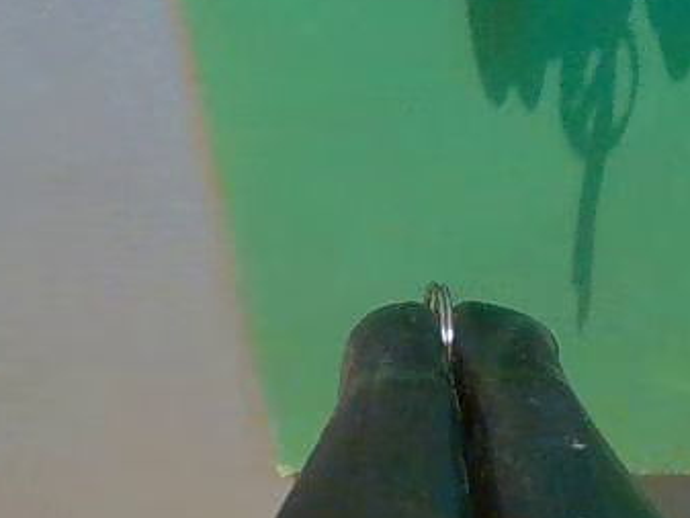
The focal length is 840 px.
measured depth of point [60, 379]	29.8 cm.
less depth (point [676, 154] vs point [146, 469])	Point [676, 154].
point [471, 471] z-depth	6.7 cm.
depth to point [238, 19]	21.2 cm.
